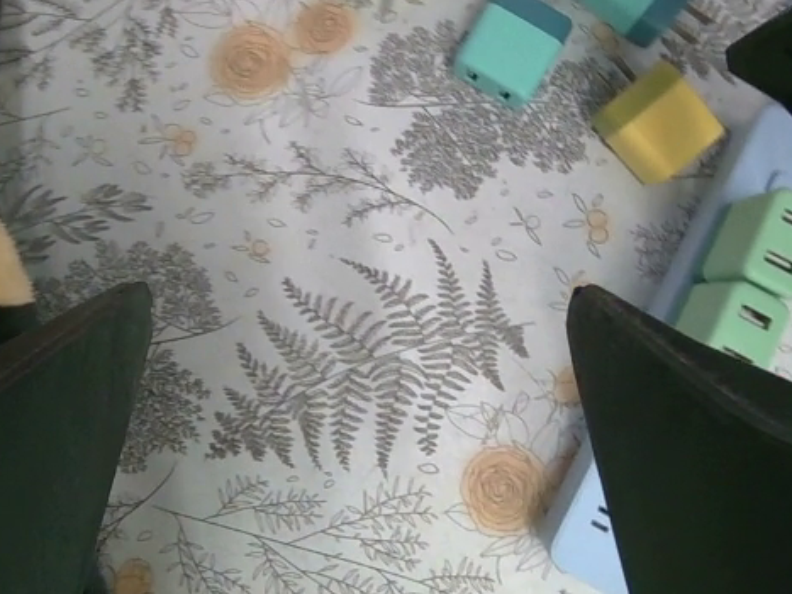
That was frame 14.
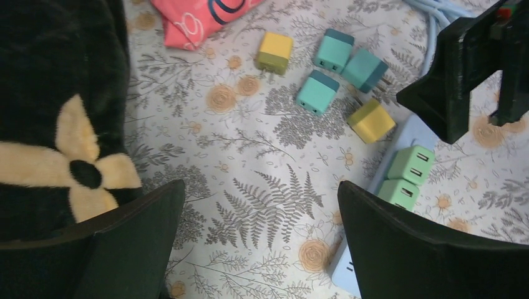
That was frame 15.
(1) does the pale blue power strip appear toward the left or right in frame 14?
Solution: Right
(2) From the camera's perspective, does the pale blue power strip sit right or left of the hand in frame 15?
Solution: Right
